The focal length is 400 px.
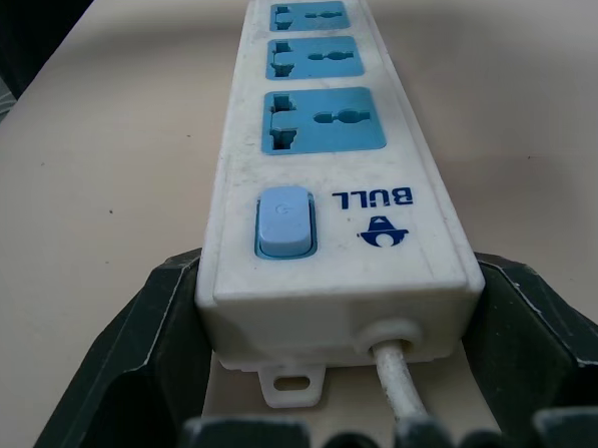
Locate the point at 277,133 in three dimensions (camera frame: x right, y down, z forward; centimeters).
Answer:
(-0.6, -2.5, 10.9)

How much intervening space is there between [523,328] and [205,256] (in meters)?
0.059

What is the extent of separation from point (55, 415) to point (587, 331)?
81mm

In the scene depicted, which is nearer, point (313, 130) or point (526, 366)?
point (526, 366)

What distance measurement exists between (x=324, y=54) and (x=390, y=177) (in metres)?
0.071

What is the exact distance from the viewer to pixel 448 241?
0.256 feet

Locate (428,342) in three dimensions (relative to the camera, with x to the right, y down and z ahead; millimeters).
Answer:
(27, 25, 82)

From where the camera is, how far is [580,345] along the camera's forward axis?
0.196ft

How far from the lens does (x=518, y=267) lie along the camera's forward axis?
7.4cm

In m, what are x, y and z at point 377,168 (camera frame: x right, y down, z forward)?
(0.019, -0.013, 0.095)

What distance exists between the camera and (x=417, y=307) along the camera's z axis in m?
0.074

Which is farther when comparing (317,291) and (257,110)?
(257,110)

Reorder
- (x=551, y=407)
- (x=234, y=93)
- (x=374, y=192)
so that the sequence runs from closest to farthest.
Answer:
(x=551, y=407), (x=374, y=192), (x=234, y=93)

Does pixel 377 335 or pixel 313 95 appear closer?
pixel 377 335

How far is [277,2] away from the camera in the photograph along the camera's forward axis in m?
0.184

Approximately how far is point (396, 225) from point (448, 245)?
11mm

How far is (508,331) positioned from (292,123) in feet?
0.240

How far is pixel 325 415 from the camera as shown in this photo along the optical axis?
9.3 cm

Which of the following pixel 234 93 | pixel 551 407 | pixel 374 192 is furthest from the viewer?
pixel 234 93

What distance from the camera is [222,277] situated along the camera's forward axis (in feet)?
0.245

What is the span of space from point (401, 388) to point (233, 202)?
52 mm

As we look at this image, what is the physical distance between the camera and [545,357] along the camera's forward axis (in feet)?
0.203

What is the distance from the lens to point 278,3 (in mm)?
182
